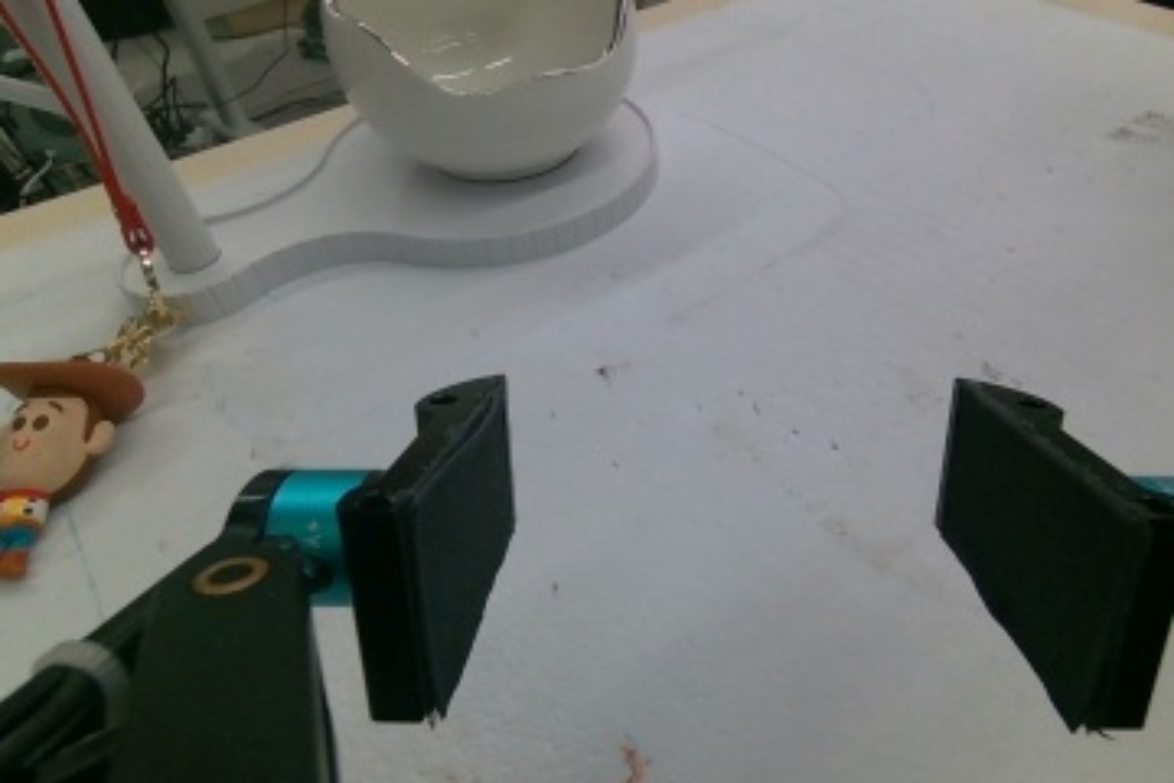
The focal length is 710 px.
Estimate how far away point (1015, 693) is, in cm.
18.6
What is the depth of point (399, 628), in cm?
7.3
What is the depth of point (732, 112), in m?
0.408
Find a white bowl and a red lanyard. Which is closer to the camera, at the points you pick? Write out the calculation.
White bowl: pixel (474, 57), depth ≈ 35.7 cm
Red lanyard: pixel (138, 236), depth ≈ 25.3 cm
Comparison: 25.3 < 35.7
Closer: red lanyard
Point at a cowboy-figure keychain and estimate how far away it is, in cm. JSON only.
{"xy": [79, 396], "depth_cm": 23.3}
